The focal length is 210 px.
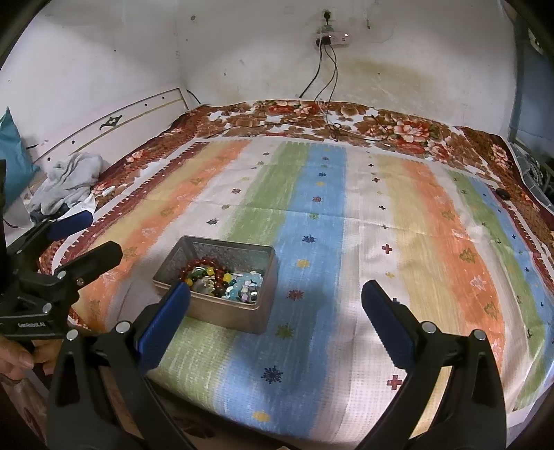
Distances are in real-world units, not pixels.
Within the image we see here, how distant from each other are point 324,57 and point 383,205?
0.902m

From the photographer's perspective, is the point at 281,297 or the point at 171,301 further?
the point at 281,297

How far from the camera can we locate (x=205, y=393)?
0.175m

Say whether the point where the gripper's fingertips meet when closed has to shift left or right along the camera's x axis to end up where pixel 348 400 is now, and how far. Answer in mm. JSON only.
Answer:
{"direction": "right", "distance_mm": 75}

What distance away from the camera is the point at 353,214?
406mm

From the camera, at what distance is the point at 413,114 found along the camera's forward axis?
0.839 m

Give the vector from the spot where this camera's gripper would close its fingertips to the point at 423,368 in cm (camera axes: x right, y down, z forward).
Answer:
(4.7, 1.1, -8.4)

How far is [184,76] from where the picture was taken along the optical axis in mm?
1075

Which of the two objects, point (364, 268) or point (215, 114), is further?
point (215, 114)

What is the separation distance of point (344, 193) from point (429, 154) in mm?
559

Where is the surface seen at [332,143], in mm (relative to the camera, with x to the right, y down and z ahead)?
(199, -288, 708)

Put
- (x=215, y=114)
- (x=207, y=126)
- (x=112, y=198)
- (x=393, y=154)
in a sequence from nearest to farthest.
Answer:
(x=112, y=198), (x=393, y=154), (x=207, y=126), (x=215, y=114)

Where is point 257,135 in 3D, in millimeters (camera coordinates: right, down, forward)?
(-79, -357, 802)

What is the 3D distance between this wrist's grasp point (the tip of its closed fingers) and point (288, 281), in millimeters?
178

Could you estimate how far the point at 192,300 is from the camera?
0.714 feet

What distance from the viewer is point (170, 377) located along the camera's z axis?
185mm

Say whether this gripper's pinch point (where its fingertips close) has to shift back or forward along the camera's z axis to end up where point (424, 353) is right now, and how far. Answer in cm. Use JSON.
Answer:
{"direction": "back", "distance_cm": 7.9}

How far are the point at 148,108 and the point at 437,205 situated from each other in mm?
1371

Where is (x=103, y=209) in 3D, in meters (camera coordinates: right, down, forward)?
(-0.503, -0.041, 0.463)

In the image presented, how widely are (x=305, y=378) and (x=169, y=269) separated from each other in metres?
0.220

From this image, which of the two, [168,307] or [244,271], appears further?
[244,271]

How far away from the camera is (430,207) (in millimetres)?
412

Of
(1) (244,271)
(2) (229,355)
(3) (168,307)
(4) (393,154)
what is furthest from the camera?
(4) (393,154)

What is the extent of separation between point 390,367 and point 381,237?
0.768 ft

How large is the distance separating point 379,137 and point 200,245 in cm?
82.5

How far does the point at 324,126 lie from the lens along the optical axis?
851 millimetres

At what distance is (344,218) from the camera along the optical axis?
0.397 m
